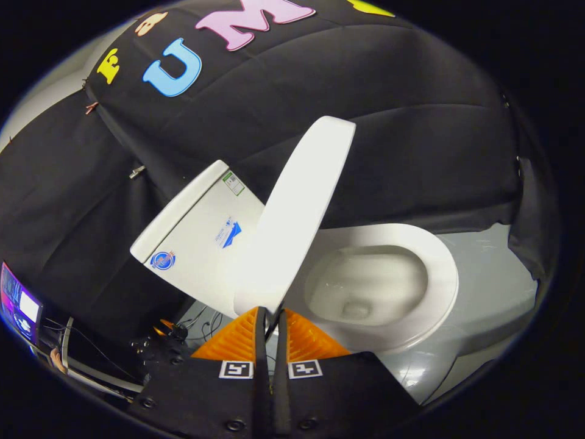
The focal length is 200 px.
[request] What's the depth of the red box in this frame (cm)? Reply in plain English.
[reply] This image doesn't seem to have a red box in it.
[request] Do you have the tank in sight?
[reply] Yes
[request] 100 cm: is the surface at (233,291) farther than that from the camera?
[reply] No
